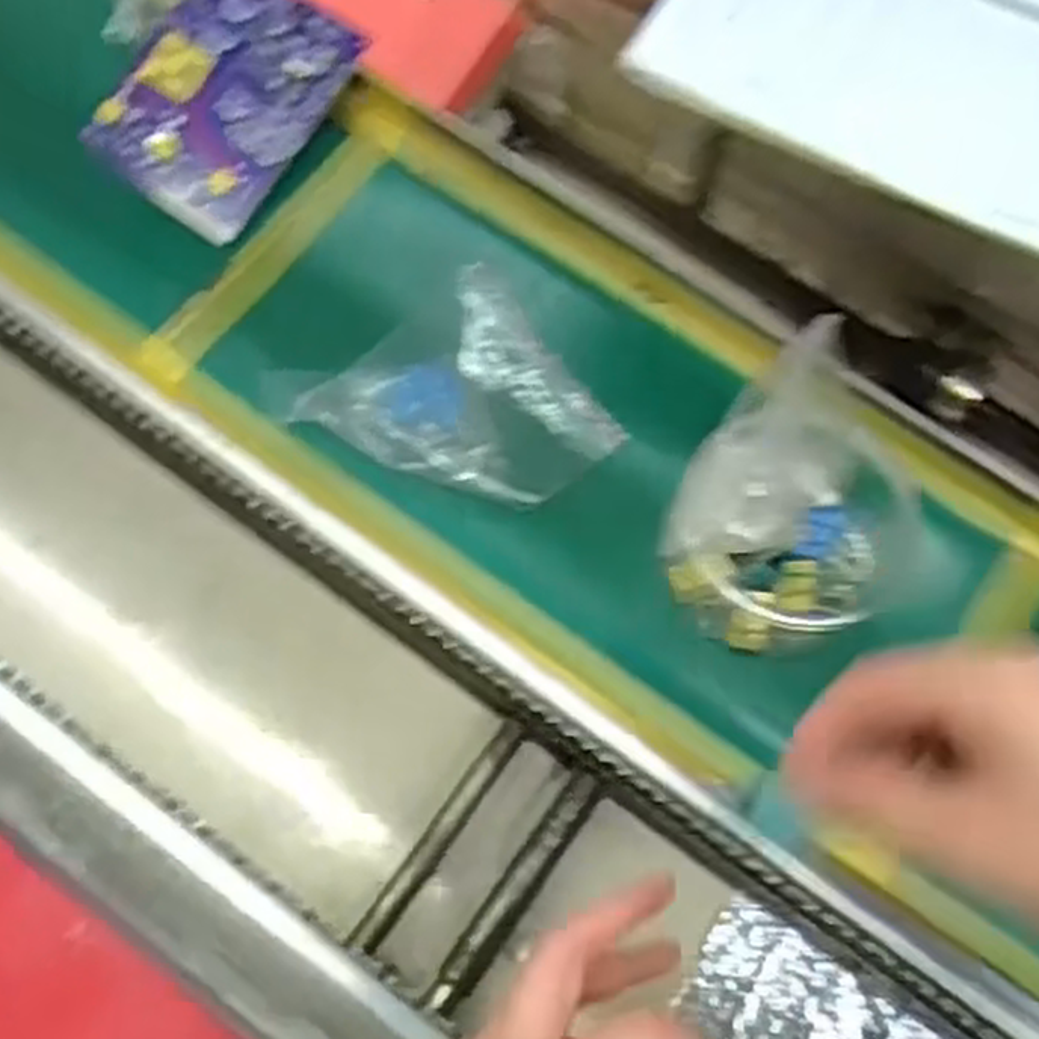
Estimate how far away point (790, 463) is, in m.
0.438
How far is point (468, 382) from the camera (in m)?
0.517
